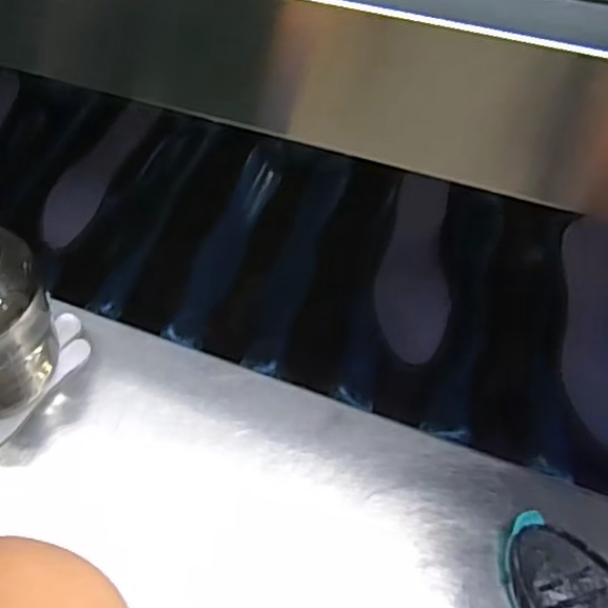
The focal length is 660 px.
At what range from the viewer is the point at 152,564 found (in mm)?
576

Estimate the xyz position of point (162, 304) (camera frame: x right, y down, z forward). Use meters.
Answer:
(-0.182, 0.000, 0.822)

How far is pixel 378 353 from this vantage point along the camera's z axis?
738 mm

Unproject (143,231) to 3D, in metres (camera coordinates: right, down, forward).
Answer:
(-0.201, -0.091, 0.795)

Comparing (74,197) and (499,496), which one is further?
(74,197)

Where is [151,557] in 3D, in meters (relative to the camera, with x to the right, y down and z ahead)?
(-0.135, 0.216, 0.577)

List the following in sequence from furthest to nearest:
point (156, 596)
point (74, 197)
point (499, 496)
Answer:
point (74, 197), point (499, 496), point (156, 596)

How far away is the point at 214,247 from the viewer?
763mm

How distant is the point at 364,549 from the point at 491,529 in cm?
10.8

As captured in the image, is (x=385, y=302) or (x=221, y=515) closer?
(x=221, y=515)

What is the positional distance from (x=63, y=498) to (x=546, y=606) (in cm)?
38.8

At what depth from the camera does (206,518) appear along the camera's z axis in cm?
59.4

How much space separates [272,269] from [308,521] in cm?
29.2

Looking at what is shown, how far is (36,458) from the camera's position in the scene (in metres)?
0.576

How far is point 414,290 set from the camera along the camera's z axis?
74.9 centimetres

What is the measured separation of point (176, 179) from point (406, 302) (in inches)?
12.55

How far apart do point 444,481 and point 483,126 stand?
398mm

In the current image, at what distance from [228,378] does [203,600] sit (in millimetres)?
186

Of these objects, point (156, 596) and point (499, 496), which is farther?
point (499, 496)

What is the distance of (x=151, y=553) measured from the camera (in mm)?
578

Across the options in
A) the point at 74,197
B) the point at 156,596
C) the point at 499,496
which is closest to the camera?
the point at 156,596

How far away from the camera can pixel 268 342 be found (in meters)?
0.738

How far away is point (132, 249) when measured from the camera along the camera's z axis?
2.554 ft
